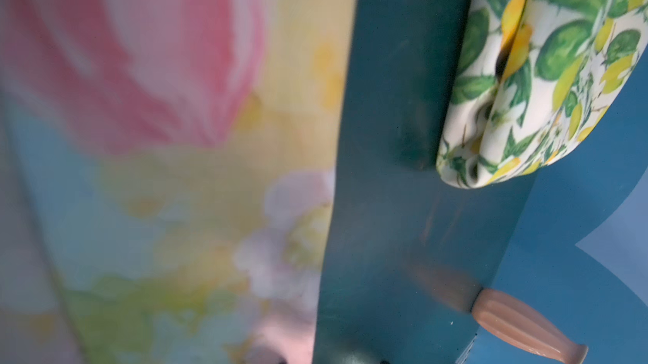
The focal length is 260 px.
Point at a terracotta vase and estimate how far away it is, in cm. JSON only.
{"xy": [505, 317], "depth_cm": 36.8}
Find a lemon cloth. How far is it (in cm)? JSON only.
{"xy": [559, 28], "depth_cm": 9.9}
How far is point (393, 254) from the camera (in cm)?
14.7
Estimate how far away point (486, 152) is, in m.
0.118
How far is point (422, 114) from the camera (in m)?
0.117
